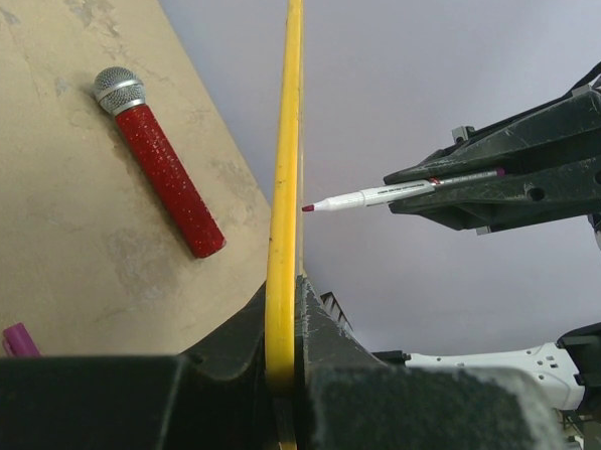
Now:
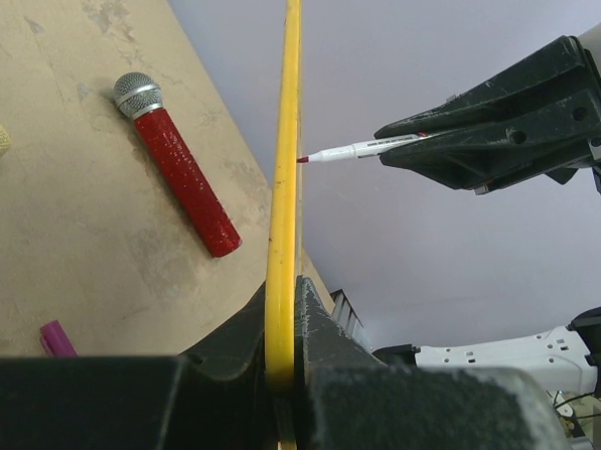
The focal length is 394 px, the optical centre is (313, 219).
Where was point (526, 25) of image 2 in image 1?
[517, 26]
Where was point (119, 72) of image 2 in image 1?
[100, 67]
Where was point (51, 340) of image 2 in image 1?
[15, 344]
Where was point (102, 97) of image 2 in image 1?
[81, 91]
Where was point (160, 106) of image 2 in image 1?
[142, 102]
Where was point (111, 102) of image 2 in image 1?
[91, 97]
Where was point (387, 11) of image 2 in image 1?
[378, 10]
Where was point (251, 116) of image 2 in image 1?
[240, 115]
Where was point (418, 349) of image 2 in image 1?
[408, 356]
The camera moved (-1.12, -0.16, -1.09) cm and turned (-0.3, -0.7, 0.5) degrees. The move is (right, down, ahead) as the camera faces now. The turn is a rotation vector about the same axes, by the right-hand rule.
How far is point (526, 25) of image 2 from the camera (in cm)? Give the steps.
Match in image 1: (517, 26)
Lens distortion: small
Without the rotation = (517, 26) rotated by (0.3, 0.7, -0.5) degrees = (522, 20)
Disparity in y = 20 - 25 = -5 px, too small to triangulate
Depth: about 60.3 cm
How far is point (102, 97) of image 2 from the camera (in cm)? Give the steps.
Match in image 1: (81, 91)
Lens distortion: small
Without the rotation = (81, 91) rotated by (0.3, 0.7, -0.5) degrees = (86, 92)
Disparity in x = 86 - 102 = -16 px
Pixels from centre = 86 - 313 = -227 px
Depth = (focal length * move right - pixels from centre * move ahead) / disparity = (394 * (-1.12) - (-227) * (-1.09)) / (-16) = (-441.28 - 247.43) / (-16) = -688.71 / (-16) = 43.0 cm
